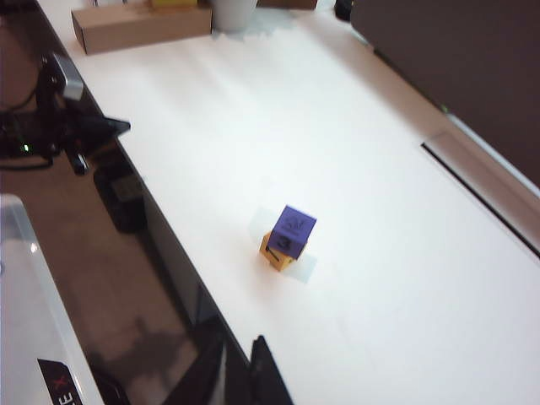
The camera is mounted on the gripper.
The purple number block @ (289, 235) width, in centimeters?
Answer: 4.7 cm
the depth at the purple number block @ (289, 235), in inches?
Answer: 20.9 in
